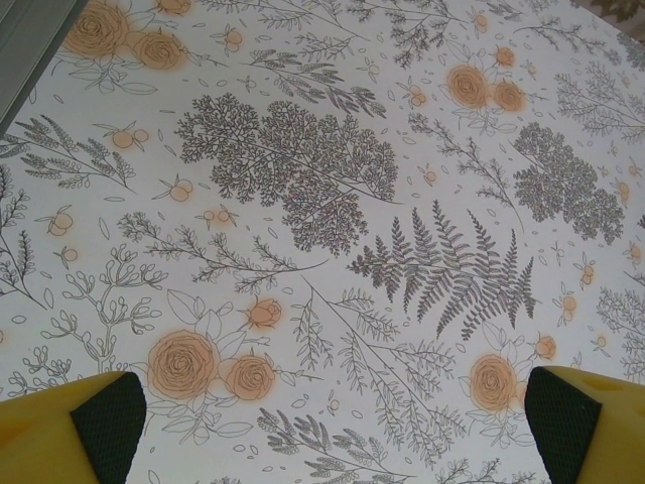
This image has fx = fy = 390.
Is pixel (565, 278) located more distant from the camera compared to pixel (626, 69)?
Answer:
nope
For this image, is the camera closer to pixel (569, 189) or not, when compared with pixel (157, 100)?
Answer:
nope
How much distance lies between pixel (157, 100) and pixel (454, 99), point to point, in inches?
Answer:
9.0 inches
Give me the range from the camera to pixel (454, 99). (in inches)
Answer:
12.7 inches
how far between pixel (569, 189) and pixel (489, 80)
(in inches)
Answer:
4.7 inches
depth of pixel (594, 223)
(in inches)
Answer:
13.5 inches
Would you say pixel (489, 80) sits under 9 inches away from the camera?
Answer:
nope
